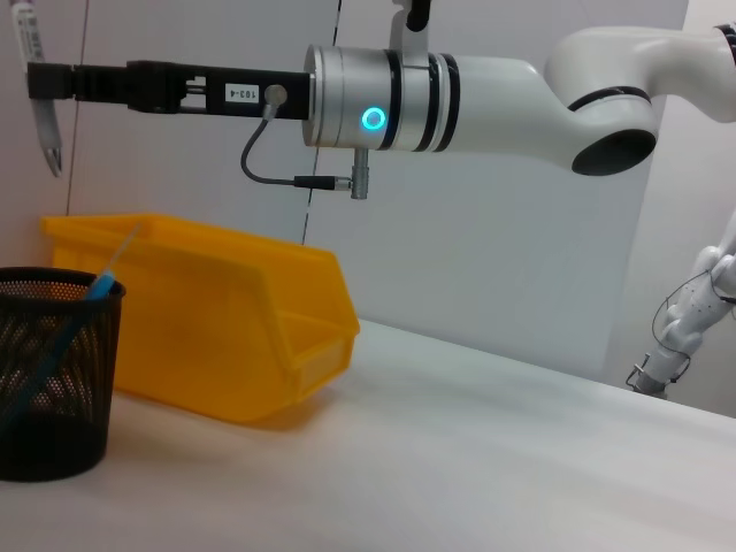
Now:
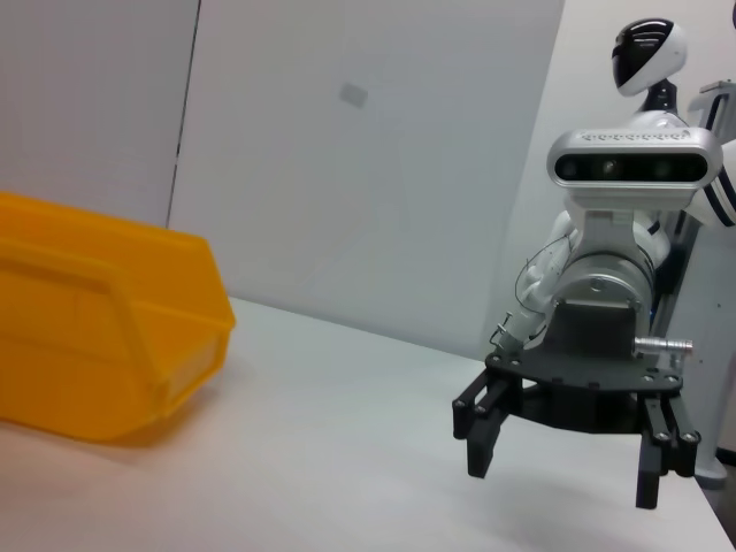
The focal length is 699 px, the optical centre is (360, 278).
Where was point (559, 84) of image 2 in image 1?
[697, 120]
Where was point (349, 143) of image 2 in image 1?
[469, 173]
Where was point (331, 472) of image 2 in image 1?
[446, 464]
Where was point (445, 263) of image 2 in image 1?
[565, 287]
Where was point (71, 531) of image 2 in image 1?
[219, 487]
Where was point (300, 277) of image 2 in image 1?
[422, 301]
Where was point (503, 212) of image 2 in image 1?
[624, 236]
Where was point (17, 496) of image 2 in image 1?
[176, 458]
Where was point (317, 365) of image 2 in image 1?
[436, 378]
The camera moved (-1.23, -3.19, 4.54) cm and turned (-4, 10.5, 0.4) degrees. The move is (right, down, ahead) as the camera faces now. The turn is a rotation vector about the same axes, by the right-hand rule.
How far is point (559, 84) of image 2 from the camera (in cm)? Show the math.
Match in image 1: (697, 120)
Lens distortion: small
With the camera's turn undone = (697, 120) rotated by (4, -10.5, -0.4) degrees = (554, 78)
Parallax in y = 78 − 84 = -6 px, too small to triangulate
Depth by eye ≈ 240.5 cm
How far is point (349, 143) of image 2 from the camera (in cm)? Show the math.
Match in image 1: (469, 173)
Lens distortion: small
With the camera's turn undone = (469, 173) rotated by (4, -10.5, -0.4) degrees = (340, 124)
Parallax in y = 124 − 143 = -19 px
Pixels from centre = 124 − 278 = -154 px
Depth = (focal length × move down − pixels from centre × move ahead) / parallax = (699 × (-3.19) − (-154) × 4.54) / (-19) = (-2229.81 − (-699.16)) / (-19) = -1530.65 / (-19) = 80.6 cm
